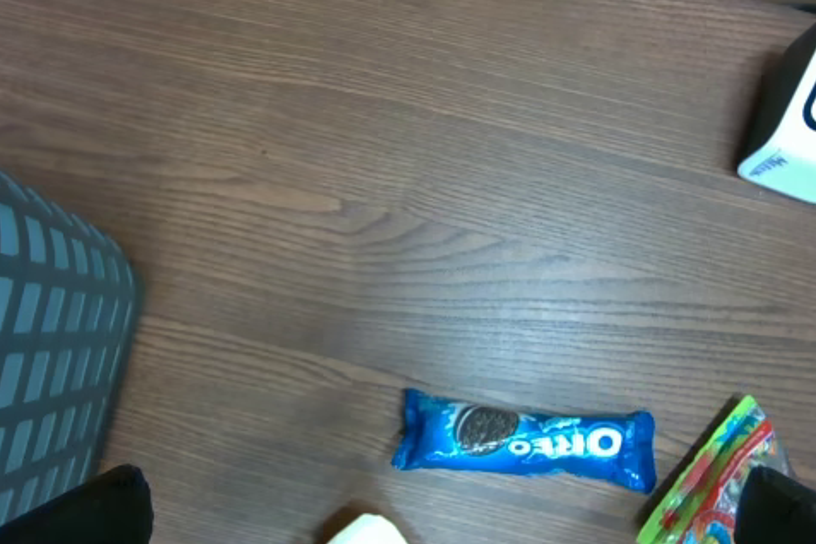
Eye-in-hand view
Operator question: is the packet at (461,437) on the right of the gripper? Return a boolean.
True
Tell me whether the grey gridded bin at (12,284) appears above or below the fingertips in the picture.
Above.
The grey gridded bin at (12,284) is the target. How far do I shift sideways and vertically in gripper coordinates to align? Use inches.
Left 7.3 inches and down 1.1 inches.
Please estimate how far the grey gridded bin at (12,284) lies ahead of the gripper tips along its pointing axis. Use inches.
5.8 inches.
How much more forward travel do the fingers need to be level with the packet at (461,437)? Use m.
0.243 metres.
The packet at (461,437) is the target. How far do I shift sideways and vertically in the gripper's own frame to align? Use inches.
Right 0.7 inches and down 7.4 inches.
